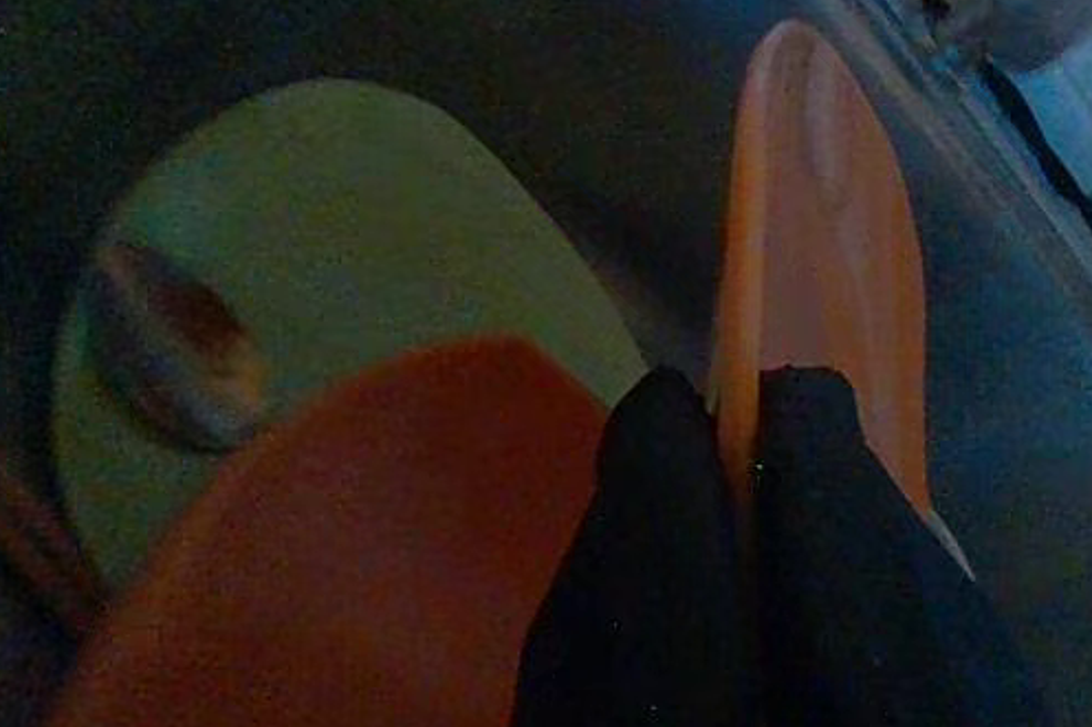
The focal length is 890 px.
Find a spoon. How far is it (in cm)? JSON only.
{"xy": [172, 351], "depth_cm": 23.1}
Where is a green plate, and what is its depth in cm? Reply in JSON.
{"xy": [359, 230], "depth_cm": 28.3}
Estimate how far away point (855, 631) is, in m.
0.06
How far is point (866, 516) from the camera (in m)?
0.07
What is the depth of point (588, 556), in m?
0.07
